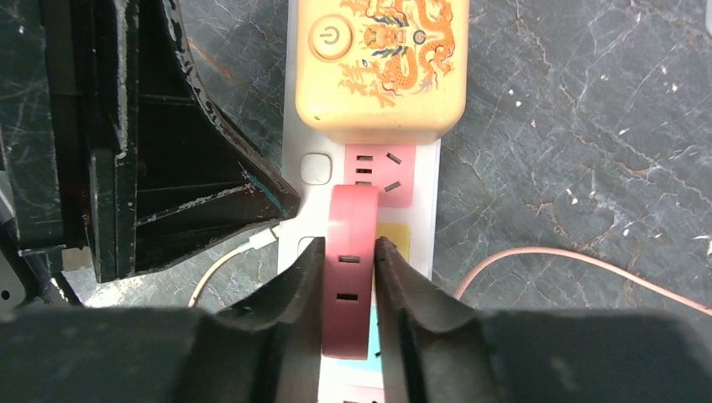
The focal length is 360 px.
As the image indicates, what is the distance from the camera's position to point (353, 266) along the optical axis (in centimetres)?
12.3

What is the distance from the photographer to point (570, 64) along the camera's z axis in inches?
7.54

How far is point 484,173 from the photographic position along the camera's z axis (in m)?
0.199

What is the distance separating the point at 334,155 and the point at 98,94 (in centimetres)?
10.3

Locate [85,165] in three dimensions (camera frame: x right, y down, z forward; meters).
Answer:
(-0.074, -0.010, 0.099)

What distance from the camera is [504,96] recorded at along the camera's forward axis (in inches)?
7.73

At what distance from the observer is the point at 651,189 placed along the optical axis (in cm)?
19.0

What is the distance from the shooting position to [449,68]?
0.371ft

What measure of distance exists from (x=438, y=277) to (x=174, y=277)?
161 millimetres

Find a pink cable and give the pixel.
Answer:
(579, 256)

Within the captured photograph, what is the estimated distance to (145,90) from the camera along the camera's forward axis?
0.321 ft

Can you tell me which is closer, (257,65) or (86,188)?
(86,188)

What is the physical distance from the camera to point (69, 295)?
0.234 meters

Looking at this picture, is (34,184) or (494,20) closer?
(34,184)

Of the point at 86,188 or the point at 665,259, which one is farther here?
the point at 665,259

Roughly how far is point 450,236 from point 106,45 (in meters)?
0.173

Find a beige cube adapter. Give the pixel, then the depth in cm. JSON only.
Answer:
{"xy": [379, 59], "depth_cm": 11.5}

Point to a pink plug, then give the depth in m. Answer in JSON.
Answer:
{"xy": [351, 269], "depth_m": 0.123}

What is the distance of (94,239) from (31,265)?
0.624ft

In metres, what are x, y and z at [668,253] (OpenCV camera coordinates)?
(0.166, 0.027, 0.190)
